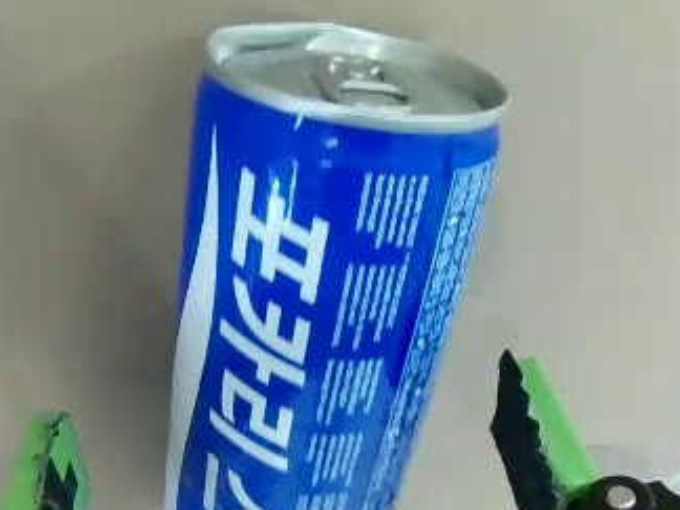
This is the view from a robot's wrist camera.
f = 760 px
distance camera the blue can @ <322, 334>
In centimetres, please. 12.0 centimetres
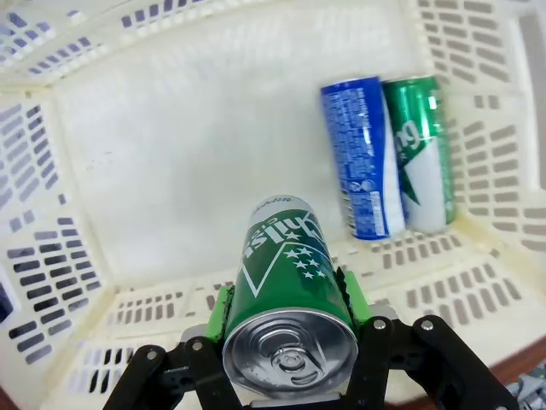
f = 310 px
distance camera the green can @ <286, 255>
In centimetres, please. 13.3 centimetres
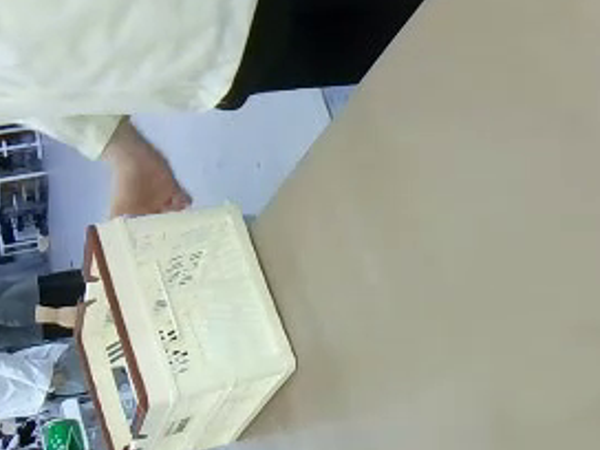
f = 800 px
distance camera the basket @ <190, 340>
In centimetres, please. 97.2 centimetres
